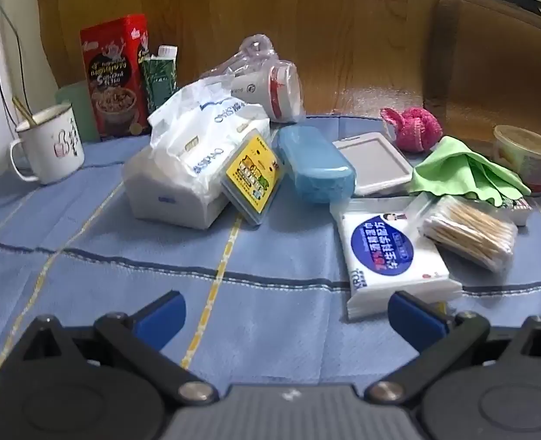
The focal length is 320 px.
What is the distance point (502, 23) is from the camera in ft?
1.176

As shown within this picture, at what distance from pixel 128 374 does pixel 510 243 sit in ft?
0.783

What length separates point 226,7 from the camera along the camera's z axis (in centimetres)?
44.1

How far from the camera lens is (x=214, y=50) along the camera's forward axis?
49.0cm

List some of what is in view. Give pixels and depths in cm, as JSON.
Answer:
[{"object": "big tissue pack", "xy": [192, 155], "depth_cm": 26.6}, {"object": "flat white wipes pack", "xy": [397, 255], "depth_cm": 21.0}]

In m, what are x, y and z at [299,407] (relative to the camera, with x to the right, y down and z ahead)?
(0.005, 0.037, 0.056)

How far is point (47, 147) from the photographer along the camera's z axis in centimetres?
33.4

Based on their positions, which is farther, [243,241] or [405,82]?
[405,82]

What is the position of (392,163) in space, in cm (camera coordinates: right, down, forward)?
(12.3, -5.7, 30.7)

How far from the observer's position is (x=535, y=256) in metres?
0.210

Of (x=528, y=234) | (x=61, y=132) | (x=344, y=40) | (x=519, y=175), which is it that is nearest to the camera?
(x=528, y=234)

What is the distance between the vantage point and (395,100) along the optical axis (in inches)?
19.20

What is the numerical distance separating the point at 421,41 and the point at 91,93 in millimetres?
535

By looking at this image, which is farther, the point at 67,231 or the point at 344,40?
the point at 344,40

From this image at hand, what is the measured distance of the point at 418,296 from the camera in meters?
0.187

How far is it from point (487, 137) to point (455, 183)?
24.9cm

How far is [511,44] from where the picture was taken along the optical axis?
370mm

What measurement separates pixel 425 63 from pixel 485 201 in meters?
0.352
